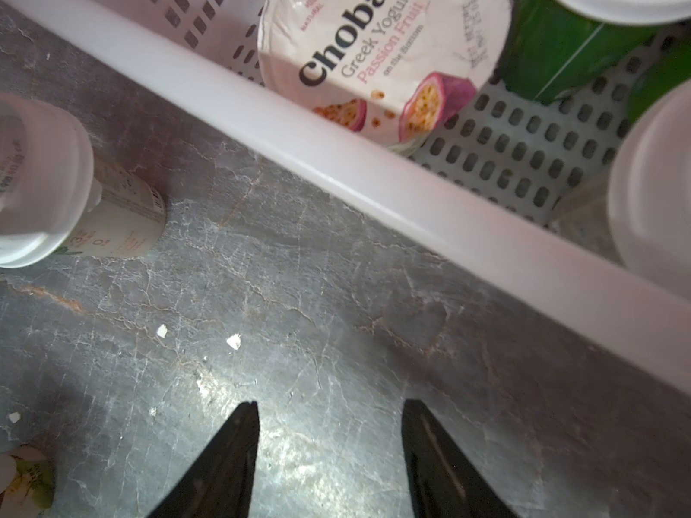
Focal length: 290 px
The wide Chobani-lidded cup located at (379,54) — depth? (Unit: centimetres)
Roughly 11.4cm from the viewpoint.
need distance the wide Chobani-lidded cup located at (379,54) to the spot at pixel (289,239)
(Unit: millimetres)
Looks like 99mm.
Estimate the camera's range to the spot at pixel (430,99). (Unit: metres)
It's 0.110m away.
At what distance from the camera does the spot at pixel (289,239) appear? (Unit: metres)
Maybe 0.173m.
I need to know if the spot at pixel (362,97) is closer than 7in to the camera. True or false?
True
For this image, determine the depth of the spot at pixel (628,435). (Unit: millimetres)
Somewhere near 144mm.
